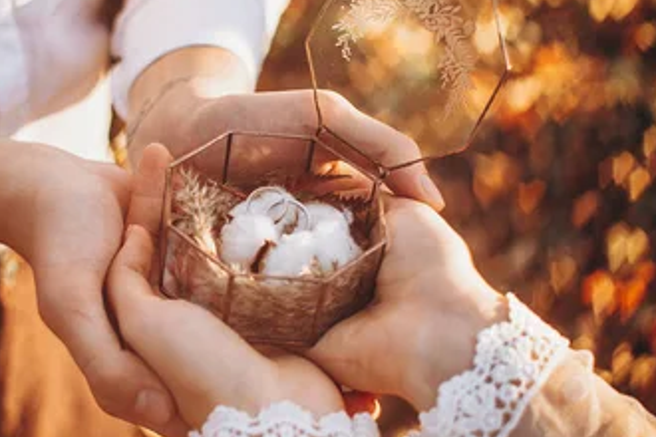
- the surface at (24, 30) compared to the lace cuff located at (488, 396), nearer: lace cuff located at (488, 396)
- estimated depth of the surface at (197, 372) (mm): 495
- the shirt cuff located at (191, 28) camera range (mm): 646
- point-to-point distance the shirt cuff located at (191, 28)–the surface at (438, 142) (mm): 158
